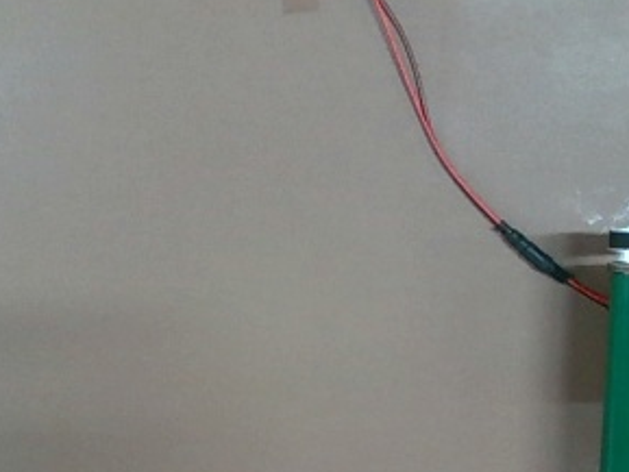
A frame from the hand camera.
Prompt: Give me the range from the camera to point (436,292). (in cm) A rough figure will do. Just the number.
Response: 58

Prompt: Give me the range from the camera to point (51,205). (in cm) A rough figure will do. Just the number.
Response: 58

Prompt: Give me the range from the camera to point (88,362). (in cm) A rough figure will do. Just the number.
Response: 58

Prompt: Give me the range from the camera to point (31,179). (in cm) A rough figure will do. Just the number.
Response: 57

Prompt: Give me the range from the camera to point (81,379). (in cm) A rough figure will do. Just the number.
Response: 59

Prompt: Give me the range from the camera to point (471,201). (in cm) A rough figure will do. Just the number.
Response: 57

